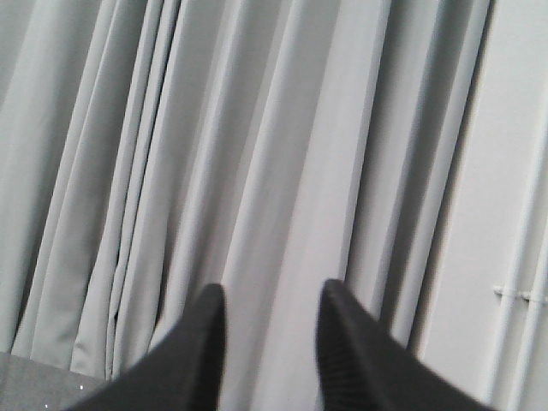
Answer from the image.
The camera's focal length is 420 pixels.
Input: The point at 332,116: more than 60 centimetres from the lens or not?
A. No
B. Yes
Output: B
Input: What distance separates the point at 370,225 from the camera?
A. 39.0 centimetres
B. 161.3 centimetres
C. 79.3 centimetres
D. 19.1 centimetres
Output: C
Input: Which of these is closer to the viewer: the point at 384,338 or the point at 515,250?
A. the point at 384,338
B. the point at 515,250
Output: A
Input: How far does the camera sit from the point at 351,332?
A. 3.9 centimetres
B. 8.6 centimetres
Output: B
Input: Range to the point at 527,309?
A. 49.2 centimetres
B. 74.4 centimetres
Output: B
